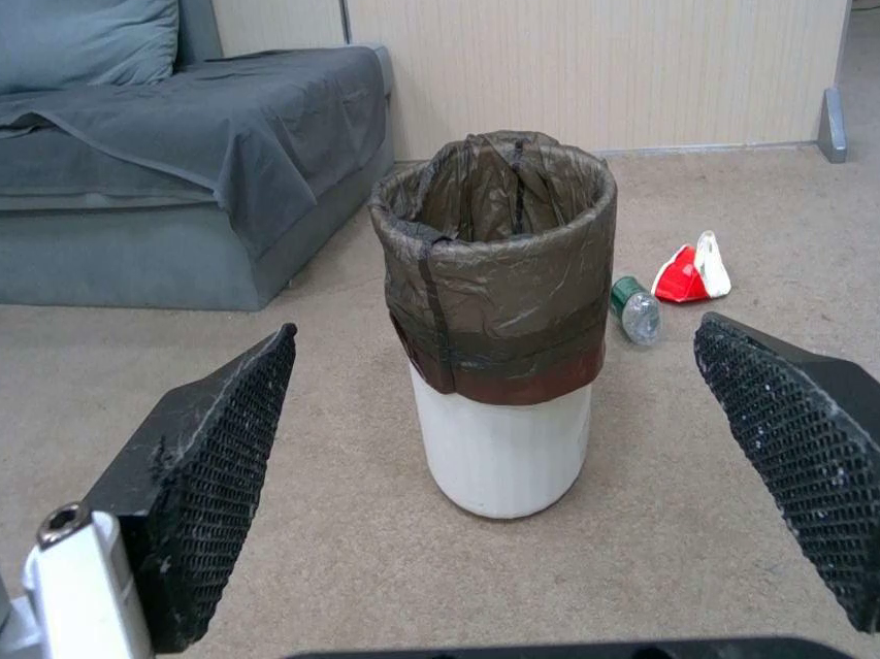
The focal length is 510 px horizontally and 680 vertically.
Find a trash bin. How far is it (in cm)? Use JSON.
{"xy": [499, 319], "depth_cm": 43.5}
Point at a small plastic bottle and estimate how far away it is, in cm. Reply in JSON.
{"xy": [636, 308], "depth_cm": 78.3}
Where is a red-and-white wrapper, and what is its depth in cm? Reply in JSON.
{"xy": [692, 271], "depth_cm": 87.7}
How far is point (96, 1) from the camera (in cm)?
133.8
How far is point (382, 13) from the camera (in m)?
1.506
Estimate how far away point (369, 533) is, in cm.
56.2
